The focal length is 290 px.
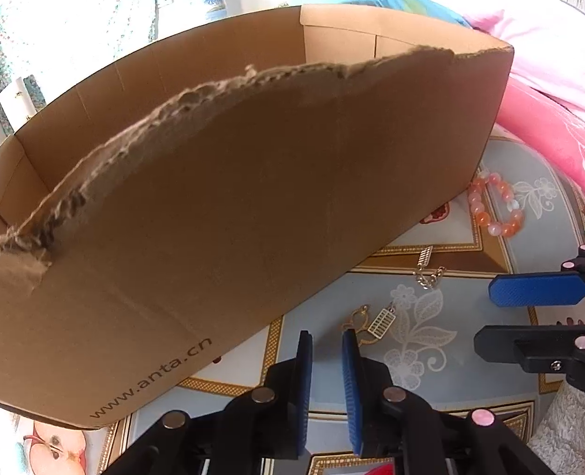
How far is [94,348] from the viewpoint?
0.241 ft

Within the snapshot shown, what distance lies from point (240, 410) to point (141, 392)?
0.071 m

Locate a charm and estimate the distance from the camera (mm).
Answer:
[425,256], 152 mm

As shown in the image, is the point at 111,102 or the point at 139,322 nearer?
the point at 139,322

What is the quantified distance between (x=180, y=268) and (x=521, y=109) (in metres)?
0.378

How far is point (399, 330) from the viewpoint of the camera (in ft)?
0.419

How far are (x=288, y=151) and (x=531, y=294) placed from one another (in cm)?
14.2

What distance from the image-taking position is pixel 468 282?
0.454 feet

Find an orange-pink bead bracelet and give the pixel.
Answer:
[495, 205]

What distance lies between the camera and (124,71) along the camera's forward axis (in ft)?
0.615

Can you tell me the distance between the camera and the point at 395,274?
148 millimetres

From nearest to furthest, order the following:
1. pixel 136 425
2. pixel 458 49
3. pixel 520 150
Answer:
pixel 136 425 < pixel 458 49 < pixel 520 150

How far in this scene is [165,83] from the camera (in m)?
0.216

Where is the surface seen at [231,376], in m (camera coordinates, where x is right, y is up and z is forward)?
(-0.031, -0.065, 0.123)

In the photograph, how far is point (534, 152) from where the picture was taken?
191 millimetres

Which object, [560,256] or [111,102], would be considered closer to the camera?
[560,256]

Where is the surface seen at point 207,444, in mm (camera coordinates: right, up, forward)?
(-26, -57, 63)

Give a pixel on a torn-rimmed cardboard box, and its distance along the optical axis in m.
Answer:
[229, 200], 0.075 m

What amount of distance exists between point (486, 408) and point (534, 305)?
2.51 inches

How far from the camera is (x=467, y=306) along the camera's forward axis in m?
0.130
